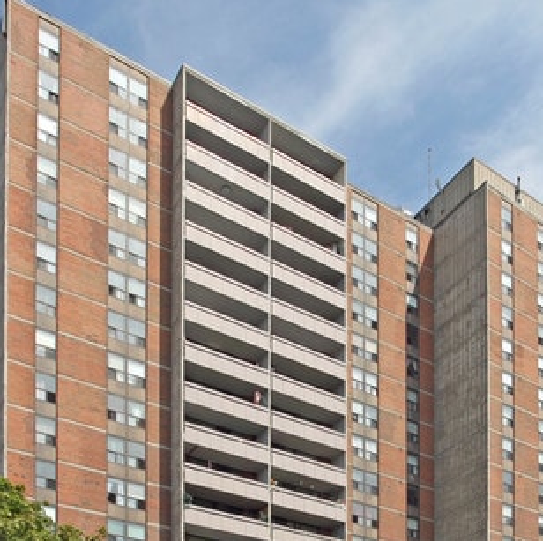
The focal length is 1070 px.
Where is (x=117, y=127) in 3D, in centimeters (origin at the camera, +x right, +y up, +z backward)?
(-901, 838, -6405)

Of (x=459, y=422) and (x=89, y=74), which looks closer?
(x=89, y=74)

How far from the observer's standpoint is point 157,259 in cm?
6406

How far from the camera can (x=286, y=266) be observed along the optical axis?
70.3 meters

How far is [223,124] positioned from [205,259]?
9.02 m

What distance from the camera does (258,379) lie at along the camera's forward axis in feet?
215

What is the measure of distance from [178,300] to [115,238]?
16.8 ft

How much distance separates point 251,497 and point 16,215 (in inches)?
831

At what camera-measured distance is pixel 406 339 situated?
260 feet

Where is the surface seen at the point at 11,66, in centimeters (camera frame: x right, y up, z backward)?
(-1411, 1113, -5990)

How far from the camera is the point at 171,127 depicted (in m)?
67.1

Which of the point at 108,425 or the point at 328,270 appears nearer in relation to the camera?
the point at 108,425

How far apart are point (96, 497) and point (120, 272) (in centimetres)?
1285

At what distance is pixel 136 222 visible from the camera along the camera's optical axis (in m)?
63.7

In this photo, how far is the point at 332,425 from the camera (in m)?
71.2

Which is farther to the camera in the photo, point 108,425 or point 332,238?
point 332,238

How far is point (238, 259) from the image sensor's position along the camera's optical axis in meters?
67.0

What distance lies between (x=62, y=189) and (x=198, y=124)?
1077 cm

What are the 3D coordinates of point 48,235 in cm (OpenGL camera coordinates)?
(-1201, 189, -5911)

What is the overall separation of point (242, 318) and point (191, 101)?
14.2 m

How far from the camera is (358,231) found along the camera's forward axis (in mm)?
77952
